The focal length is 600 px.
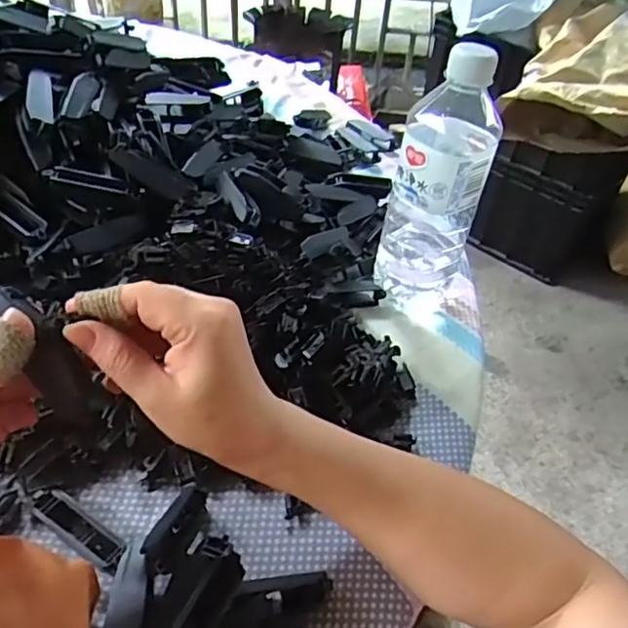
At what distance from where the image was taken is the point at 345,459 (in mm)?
321

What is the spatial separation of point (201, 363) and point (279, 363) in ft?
0.414

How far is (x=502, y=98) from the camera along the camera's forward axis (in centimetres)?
143.4

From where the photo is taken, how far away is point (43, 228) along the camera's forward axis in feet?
1.480

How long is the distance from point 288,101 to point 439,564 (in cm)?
63.9

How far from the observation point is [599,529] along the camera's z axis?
4.354 ft

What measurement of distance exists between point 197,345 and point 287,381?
5.37 inches

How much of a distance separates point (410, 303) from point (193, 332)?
0.290 metres

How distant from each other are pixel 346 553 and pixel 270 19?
268.5 cm

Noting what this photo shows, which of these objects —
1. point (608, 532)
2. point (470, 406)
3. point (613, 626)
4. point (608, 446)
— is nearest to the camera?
point (613, 626)

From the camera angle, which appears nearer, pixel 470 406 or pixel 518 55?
pixel 470 406

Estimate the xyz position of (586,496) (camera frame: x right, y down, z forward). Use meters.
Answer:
(0.622, 0.417, 1.369)

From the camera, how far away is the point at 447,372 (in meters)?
0.472

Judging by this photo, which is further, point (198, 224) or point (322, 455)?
point (198, 224)

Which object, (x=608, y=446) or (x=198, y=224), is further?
(x=608, y=446)

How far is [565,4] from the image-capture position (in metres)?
1.628

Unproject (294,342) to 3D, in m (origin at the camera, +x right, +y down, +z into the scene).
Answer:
(-0.014, 0.020, 0.411)

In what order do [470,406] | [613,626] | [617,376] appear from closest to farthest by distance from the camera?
1. [613,626]
2. [470,406]
3. [617,376]

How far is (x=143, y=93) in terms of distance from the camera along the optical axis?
0.552m

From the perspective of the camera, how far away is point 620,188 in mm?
2178

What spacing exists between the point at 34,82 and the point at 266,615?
0.436 meters

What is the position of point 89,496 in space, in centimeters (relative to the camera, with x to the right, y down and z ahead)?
(-14.0, 11.4, 37.3)

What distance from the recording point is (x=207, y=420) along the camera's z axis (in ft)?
0.943
